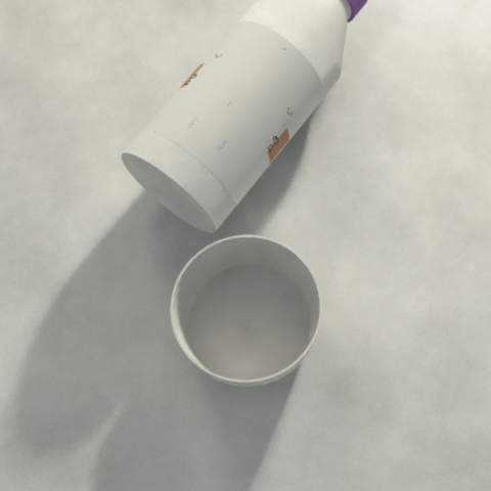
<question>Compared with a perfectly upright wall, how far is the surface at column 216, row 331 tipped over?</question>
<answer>90°.</answer>
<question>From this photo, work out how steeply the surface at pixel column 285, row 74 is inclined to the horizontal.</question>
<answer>32°.</answer>
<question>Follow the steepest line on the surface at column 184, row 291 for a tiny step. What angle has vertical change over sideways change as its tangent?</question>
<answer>84°.</answer>
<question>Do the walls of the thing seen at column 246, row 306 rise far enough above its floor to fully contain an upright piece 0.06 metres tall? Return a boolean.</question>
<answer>False</answer>
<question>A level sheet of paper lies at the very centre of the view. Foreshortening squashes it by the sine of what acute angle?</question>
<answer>71°.</answer>
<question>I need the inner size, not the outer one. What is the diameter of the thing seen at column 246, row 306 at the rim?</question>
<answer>0.07 metres.</answer>
